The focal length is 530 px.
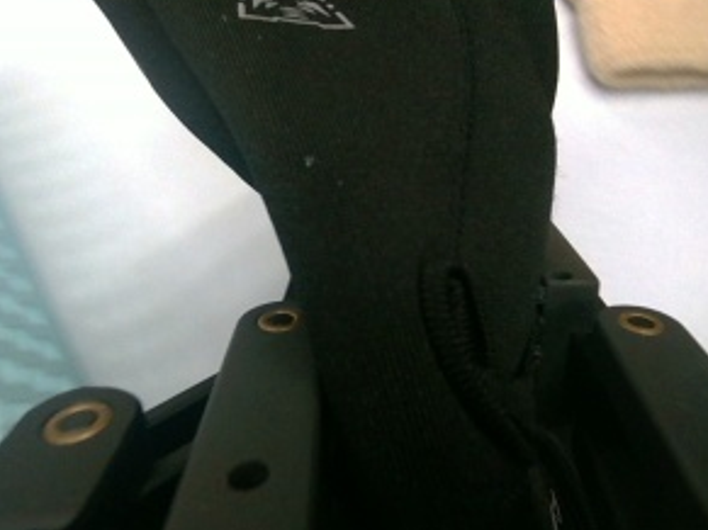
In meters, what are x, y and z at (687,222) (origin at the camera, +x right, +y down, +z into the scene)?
(0.150, -0.019, 0.224)

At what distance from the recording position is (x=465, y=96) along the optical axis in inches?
3.22

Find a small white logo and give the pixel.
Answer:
(290, 3)

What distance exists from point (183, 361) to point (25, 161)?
0.12m

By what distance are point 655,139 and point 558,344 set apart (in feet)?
0.68

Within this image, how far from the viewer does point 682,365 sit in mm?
67

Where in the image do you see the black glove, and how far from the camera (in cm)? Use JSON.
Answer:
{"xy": [417, 207], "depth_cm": 7.1}

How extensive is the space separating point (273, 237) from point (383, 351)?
17.0 cm

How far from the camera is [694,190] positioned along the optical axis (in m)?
0.23

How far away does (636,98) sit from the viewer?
247 mm

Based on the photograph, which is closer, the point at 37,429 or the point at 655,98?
the point at 37,429

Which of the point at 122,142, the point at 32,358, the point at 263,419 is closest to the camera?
the point at 263,419

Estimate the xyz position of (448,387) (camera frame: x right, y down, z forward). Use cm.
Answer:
(1.2, 1.5, 6.5)

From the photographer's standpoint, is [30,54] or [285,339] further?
[30,54]

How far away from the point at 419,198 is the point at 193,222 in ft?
0.58

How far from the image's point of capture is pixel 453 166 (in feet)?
0.25

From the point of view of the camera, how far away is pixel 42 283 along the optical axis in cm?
22.4

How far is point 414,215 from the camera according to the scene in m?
0.07

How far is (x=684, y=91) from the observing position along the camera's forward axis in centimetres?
24.8
